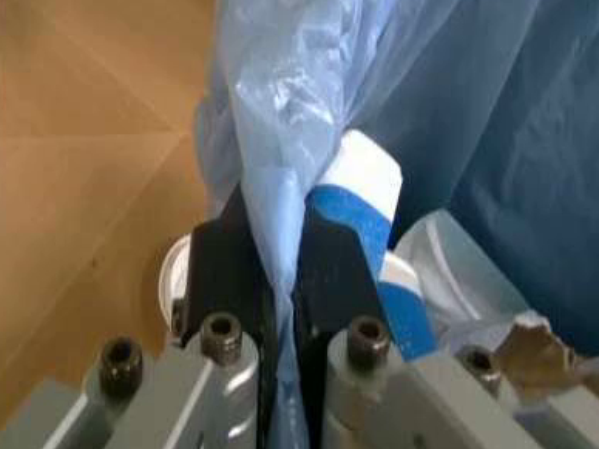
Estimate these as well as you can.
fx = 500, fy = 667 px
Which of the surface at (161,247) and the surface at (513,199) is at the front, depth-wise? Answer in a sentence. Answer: The surface at (513,199) is nearer.
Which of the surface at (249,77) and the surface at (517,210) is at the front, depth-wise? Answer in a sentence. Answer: The surface at (249,77) is nearer.
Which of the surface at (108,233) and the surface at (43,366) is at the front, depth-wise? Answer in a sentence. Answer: The surface at (43,366) is nearer.
